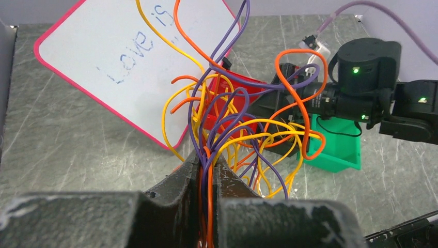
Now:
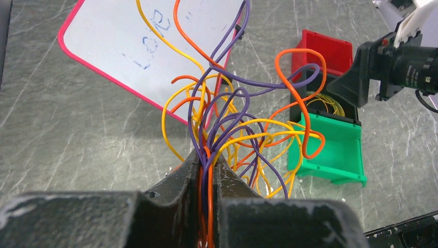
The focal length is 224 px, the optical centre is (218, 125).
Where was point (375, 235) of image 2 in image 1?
[371, 240]
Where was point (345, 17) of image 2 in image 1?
[329, 32]
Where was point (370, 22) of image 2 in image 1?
[353, 35]
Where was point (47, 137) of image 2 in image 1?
[51, 160]
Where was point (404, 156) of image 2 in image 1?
[394, 161]
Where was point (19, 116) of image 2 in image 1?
[24, 141]
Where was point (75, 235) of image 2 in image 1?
on the gripper
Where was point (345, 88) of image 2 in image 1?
moved
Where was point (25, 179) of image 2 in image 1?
hidden
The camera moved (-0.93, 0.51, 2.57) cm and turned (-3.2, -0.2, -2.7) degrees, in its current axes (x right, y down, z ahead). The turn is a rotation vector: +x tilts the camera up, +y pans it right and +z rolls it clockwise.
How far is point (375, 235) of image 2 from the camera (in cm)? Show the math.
In image 1: (371, 240)
Lens distortion: small
Corrected for the turn = (371, 240) rotated by (3.2, 0.2, 2.7) degrees = (363, 232)
Disparity in x = 363 − 375 = -12 px
Pixels from centre = 363 − 218 = 145 px
Depth = (focal length × move right − pixels from centre × move ahead) ÷ disparity = (224 × (-0.93) − 145 × 2.57) ÷ (-12) = (-208.32 − 372.65) ÷ (-12) = -580.97 ÷ (-12) = 48.4 cm
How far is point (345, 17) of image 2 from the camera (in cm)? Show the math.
In image 1: (329, 32)
Lens distortion: small
Corrected for the turn = (329, 32) rotated by (3.2, 0.2, 2.7) degrees = (337, 22)
Disparity in x = 337 − 345 = -8 px, too small to triangulate
Estimated depth ≈ 73.9 cm
